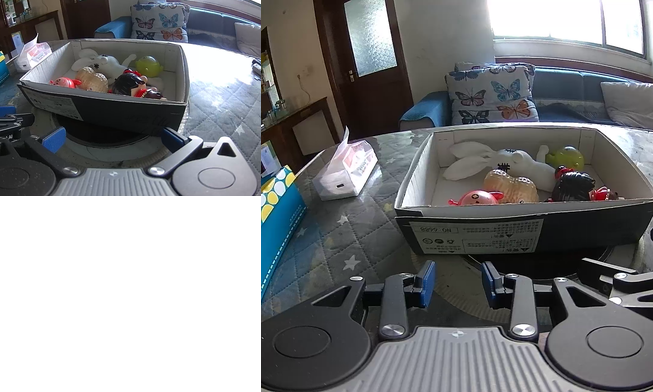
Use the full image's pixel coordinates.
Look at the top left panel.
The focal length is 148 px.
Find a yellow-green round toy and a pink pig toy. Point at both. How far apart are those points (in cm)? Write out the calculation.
Yellow-green round toy: pixel (149, 69), depth ≈ 27.4 cm
Pink pig toy: pixel (64, 81), depth ≈ 25.1 cm
Gap across the image ≈ 15.8 cm
Depth gap = 27.4 − 25.1 = 2.3 cm
Total distance = √(gap across the image² + depth gap²) = √(15.8² + 2.3²) = 16.0 cm
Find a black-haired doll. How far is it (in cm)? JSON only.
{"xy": [131, 83], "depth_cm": 22.2}
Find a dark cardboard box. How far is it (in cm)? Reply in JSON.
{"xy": [123, 111], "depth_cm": 18.3}
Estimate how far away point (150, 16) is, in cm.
138.1
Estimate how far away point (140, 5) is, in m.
1.398
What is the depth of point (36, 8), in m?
2.191
